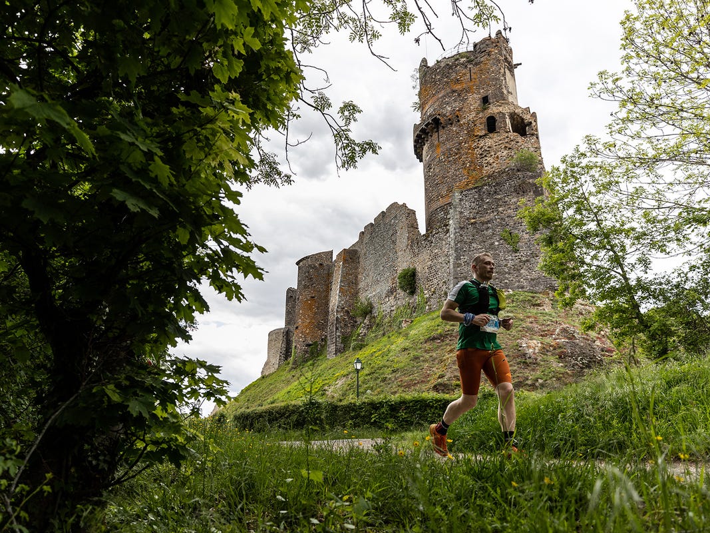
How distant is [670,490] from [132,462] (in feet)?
7.69

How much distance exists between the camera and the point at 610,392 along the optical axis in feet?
15.4

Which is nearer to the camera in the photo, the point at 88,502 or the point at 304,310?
the point at 88,502

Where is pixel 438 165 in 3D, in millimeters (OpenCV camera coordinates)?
(3511, -4237, 18000)

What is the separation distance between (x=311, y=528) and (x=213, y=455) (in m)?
1.60

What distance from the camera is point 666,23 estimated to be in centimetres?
834

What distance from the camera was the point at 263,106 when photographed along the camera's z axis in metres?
2.59

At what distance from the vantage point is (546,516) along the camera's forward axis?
61.7 inches

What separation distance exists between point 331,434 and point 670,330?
8196 mm

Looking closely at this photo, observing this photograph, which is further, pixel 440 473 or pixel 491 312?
pixel 491 312

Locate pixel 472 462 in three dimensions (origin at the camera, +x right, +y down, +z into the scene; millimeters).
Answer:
(696, 1161, 2557)

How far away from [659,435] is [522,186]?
13.5 m

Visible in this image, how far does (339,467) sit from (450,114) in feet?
58.0

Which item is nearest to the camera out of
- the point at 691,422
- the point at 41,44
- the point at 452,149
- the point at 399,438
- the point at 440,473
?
the point at 41,44

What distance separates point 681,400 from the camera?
14.0 ft

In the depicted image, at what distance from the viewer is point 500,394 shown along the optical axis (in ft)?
11.7

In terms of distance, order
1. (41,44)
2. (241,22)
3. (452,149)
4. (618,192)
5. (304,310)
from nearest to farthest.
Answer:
(41,44)
(241,22)
(618,192)
(452,149)
(304,310)

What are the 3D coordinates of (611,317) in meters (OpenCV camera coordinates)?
(5.84, 1.16, 9.85)

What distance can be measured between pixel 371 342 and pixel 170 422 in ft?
59.8

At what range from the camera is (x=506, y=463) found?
239 centimetres

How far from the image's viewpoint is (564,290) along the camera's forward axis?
42.1 feet

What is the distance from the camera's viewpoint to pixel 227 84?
2.52 m

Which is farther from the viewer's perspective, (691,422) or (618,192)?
(618,192)
